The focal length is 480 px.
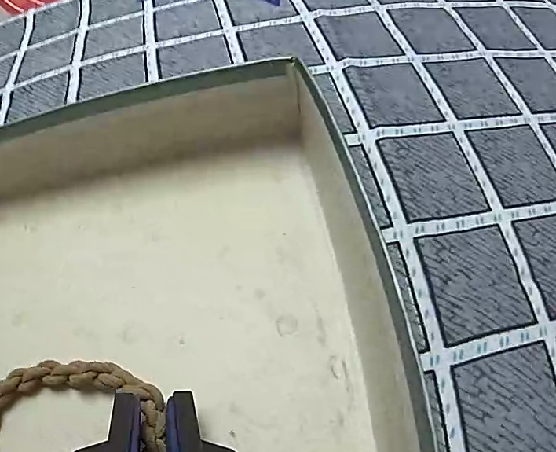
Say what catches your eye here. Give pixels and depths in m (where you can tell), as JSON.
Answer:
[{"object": "tan braided bracelet", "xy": [34, 420]}, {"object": "tray", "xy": [160, 254], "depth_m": 0.153}]

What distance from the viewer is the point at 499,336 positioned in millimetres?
134

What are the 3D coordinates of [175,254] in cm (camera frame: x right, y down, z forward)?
(-3.3, 0.9, 15.2)

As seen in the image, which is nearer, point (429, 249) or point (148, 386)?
point (148, 386)

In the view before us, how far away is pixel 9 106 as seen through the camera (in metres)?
0.210

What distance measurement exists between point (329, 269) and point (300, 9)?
15.0 centimetres

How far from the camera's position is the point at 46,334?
0.137 m

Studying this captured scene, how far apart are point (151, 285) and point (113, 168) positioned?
50 mm

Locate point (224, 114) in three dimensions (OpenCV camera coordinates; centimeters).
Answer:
(-1.7, -3.8, 16.2)

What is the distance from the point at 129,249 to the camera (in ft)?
0.505

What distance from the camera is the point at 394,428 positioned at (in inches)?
4.51

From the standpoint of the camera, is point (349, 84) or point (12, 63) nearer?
point (349, 84)

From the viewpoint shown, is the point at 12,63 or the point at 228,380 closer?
the point at 228,380

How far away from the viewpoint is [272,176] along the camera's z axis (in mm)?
168

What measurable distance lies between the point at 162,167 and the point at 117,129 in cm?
2.2

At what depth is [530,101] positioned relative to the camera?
19.0cm

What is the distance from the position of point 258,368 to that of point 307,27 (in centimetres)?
16.5

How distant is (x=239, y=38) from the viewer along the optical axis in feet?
0.725
